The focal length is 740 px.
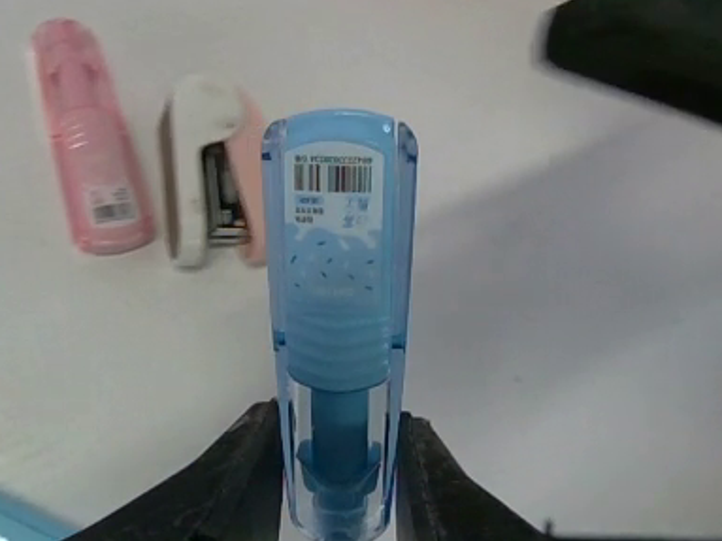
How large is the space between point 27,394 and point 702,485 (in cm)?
29.0

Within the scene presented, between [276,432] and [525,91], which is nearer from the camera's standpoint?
[276,432]

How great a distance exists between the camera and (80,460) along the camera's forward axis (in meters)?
0.236

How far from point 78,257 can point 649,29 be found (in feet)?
0.705

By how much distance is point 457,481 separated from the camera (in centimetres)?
10.1

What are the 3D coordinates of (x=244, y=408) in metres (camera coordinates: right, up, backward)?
(-0.042, -0.049, -0.262)

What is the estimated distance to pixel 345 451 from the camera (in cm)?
13.8

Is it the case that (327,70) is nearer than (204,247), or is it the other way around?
(204,247)

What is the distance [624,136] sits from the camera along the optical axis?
37.8 centimetres

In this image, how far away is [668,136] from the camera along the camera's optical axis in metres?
0.391

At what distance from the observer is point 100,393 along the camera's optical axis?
24.5 cm

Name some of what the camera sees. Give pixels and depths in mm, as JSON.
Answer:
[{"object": "pink stick", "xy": [87, 163], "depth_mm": 254}]

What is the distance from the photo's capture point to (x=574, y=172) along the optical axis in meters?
0.357

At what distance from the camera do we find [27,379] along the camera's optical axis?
0.237 metres

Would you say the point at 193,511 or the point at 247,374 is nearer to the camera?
the point at 193,511

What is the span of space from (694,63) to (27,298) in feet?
0.721

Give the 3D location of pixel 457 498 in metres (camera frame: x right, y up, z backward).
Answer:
(0.013, -0.030, -0.094)

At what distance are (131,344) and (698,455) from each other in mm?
259
